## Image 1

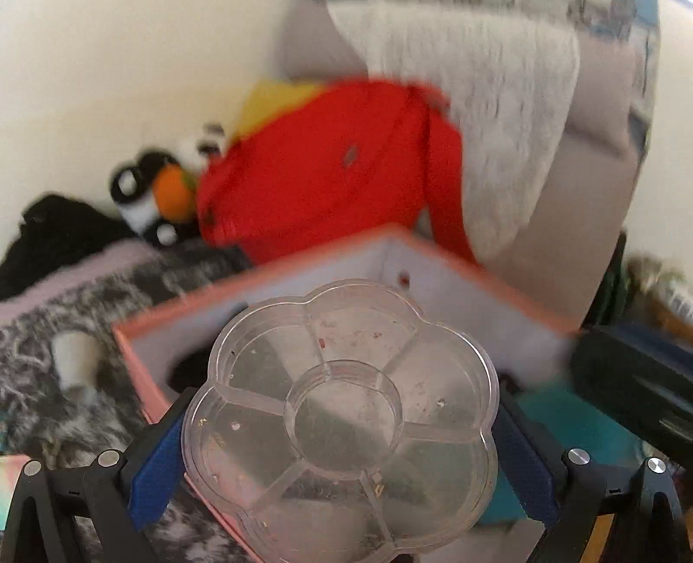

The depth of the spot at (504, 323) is 32.6 cm.
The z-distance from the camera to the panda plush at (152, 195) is 32.2 cm.
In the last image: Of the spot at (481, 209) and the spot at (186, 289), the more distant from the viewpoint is the spot at (481, 209).
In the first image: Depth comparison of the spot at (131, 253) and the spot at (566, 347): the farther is the spot at (131, 253).
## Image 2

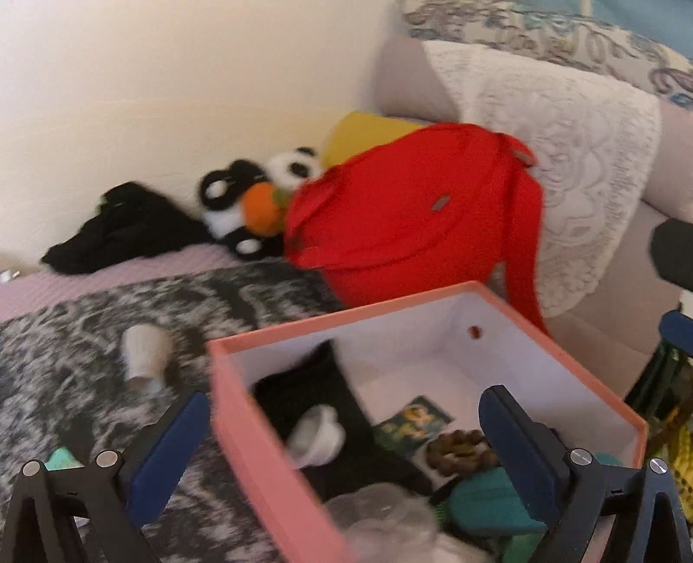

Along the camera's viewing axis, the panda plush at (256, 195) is 39.9 cm out.
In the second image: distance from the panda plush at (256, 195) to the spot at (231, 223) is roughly 6.3 cm
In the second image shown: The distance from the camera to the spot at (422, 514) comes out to 19.2 cm.
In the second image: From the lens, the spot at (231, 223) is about 41.8 cm away.
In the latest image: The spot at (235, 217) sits 41.4 cm from the camera.
